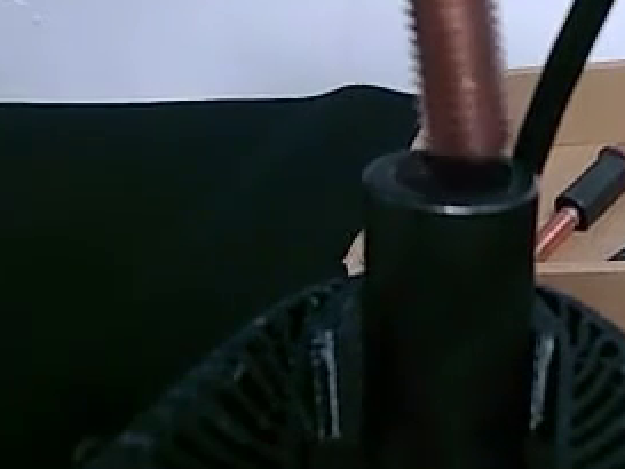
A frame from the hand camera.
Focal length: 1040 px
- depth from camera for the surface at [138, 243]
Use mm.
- 527 millimetres from the camera.
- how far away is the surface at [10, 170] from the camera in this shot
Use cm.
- It's 66.6 centimetres away.
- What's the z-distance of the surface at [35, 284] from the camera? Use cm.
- Its depth is about 52.6 centimetres.
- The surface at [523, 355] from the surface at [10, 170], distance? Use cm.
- I'd say 59.2 centimetres.
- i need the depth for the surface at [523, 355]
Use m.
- Around 0.113 metres.
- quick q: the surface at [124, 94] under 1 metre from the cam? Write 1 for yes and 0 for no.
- 1
